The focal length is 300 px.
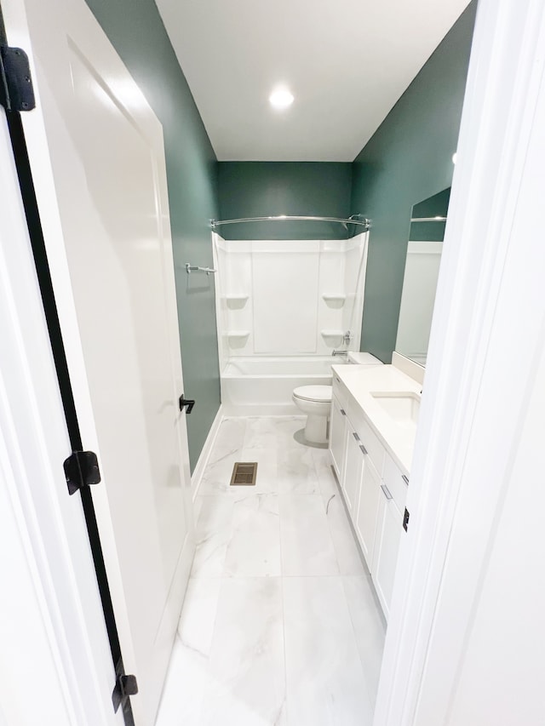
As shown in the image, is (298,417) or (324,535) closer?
(324,535)

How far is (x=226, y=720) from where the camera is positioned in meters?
1.05

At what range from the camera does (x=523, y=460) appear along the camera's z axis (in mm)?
532

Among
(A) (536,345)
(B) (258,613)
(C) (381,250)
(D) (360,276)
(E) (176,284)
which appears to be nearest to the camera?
(A) (536,345)

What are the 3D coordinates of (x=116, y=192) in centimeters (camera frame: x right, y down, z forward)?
(-43, -47, 82)

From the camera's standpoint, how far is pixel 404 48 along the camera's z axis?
1.69 m

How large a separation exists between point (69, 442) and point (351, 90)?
2678mm

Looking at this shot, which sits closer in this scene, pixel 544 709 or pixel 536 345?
pixel 536 345

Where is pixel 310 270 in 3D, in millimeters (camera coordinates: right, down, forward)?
(473, -1159, 3715)

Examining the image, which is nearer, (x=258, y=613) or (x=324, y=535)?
(x=258, y=613)

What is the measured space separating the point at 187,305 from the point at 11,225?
1587 millimetres

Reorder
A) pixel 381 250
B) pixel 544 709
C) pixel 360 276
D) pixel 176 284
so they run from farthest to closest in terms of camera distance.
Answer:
pixel 360 276
pixel 381 250
pixel 176 284
pixel 544 709

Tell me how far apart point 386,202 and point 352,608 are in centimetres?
276

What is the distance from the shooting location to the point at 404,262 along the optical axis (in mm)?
2133

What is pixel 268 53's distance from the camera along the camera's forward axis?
1.71 m

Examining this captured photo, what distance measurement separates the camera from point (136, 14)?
1232mm

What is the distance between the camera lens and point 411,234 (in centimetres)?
201

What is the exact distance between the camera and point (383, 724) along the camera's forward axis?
0.87m

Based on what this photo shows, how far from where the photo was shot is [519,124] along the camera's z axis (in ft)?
1.42

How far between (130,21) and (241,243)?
7.99 ft

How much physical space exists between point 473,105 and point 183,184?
1948mm

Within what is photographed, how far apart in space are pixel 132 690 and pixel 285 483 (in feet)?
4.83

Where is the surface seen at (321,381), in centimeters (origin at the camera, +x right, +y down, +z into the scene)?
(55, 21, 333)
